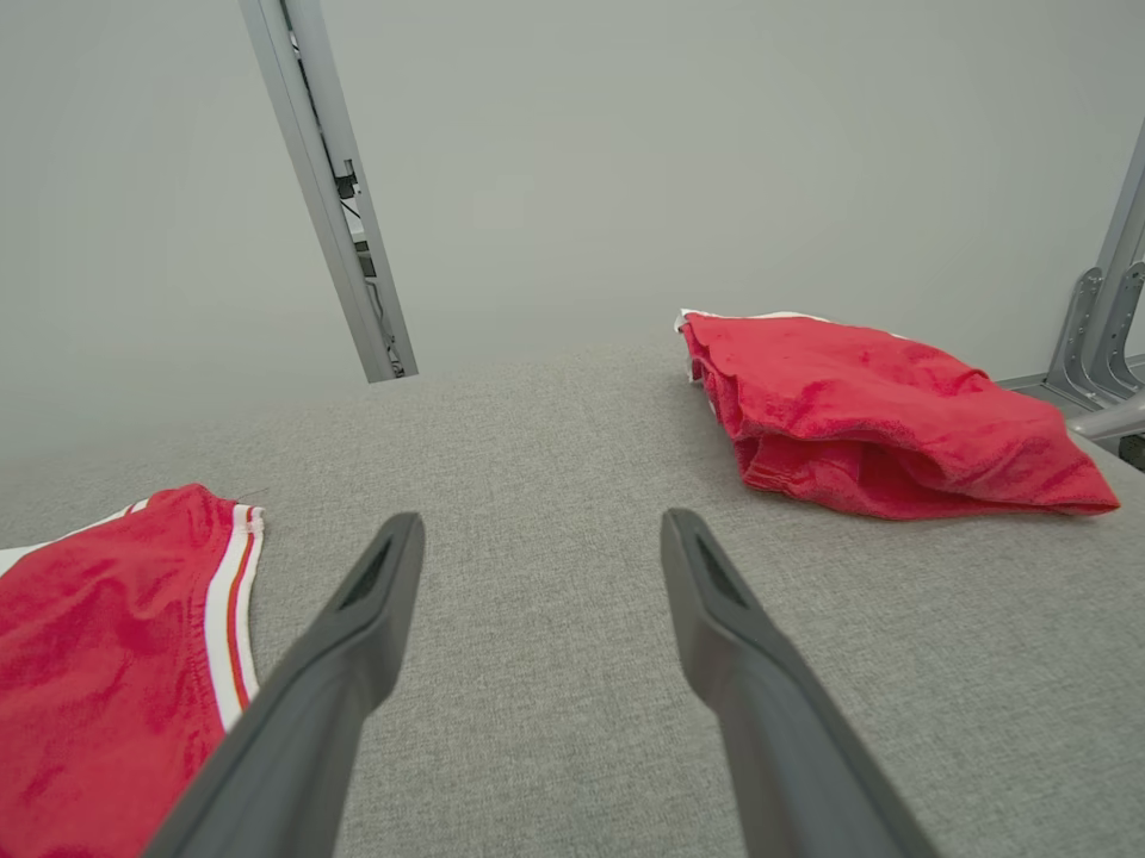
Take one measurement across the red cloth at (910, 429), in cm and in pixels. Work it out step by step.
True size ≈ 15.1 cm
Endpoints: (707, 394), (1090, 460)
Size in the image = √((1090 − 707)² + (460 − 394)²) = 389 px
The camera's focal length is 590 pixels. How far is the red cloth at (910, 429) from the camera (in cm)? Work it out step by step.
Distance from the camera = focal length × true size / size in the image = 590 × 15.1 / 389 = 22.9 cm
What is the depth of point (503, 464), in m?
0.31
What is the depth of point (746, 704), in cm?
6.8
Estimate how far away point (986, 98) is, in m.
0.67
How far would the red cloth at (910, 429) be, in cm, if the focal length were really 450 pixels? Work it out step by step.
Distance from the camera = focal length × true size / size in the image = 450 × 15.1 / 389 = 17.5 cm
